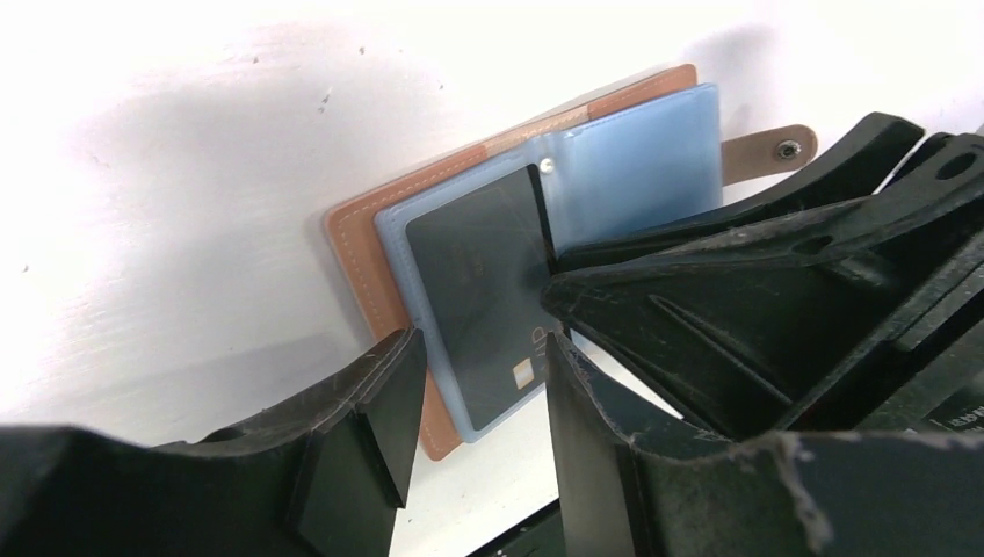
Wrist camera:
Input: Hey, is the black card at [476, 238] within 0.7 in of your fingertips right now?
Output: no
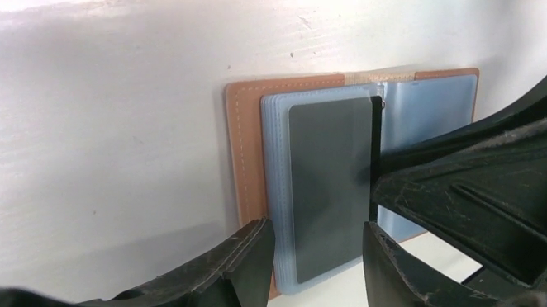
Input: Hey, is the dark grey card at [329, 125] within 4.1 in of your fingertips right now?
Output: yes
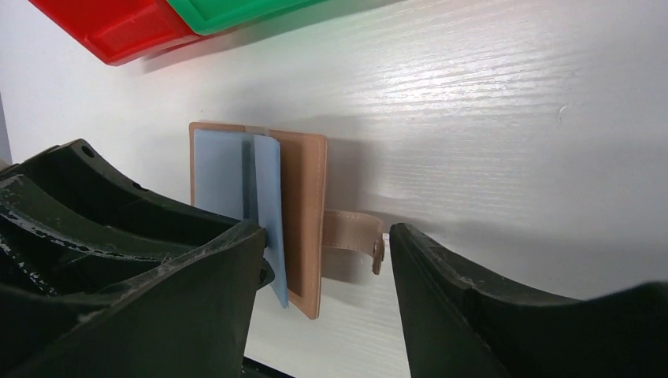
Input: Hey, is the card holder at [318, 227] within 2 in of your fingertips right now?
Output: yes
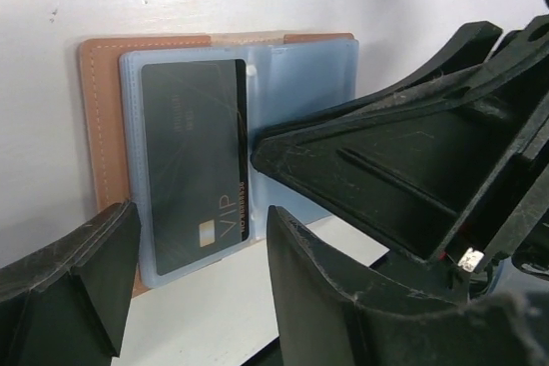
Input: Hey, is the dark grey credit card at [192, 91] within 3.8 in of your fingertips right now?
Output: yes
